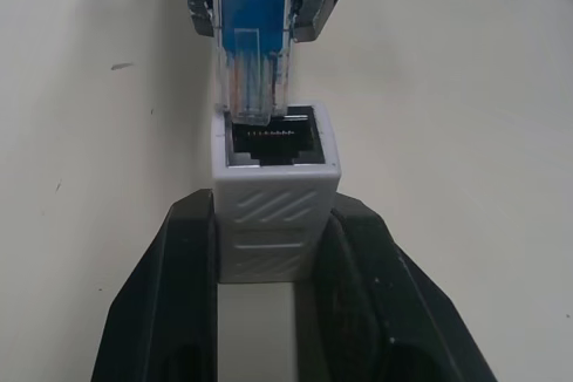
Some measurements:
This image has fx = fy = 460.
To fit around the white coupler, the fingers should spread two centimetres.
